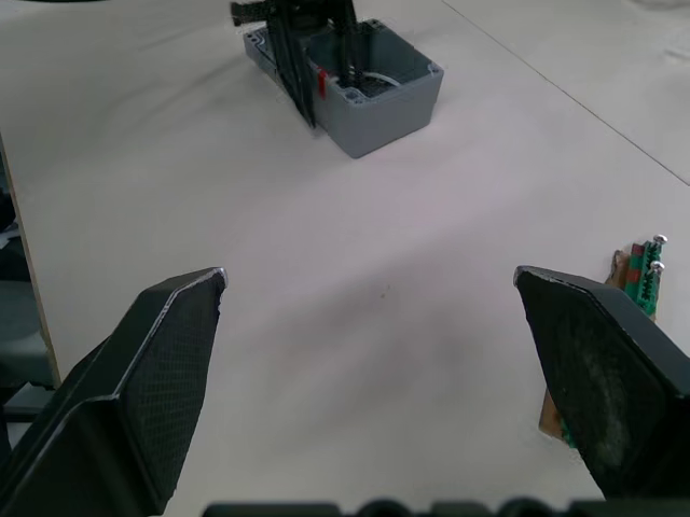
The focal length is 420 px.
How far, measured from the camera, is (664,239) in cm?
23.3

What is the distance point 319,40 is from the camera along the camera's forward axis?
0.28 metres

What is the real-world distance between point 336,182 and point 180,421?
21.1 cm

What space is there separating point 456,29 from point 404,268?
0.25 m

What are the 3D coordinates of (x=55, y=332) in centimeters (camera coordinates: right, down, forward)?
(-15.3, 4.1, 21.9)

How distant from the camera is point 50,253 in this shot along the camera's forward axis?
245mm

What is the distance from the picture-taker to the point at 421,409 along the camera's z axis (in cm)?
19.3

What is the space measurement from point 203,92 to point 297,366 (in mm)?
227

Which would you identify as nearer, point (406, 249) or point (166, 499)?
point (166, 499)

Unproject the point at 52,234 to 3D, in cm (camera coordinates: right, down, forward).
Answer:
(-17.8, -1.2, 25.2)

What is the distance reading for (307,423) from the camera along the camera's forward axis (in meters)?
0.19

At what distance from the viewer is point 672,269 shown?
23.2cm

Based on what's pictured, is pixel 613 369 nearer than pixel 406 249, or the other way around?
pixel 613 369

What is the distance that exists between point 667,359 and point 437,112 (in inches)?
10.61

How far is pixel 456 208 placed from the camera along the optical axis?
10.14 inches

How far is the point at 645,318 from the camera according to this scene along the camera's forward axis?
0.226ft

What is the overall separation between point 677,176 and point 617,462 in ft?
0.92

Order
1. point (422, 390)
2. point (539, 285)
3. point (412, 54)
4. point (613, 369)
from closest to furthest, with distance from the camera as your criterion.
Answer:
point (613, 369)
point (539, 285)
point (422, 390)
point (412, 54)

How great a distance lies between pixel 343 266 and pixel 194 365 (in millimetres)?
158

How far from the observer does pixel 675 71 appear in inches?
13.14

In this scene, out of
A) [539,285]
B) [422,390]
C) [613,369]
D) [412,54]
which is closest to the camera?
[613,369]

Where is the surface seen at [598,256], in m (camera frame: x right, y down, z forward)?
(0.144, 0.001, 0.236)

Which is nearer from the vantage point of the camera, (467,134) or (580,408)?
(580,408)
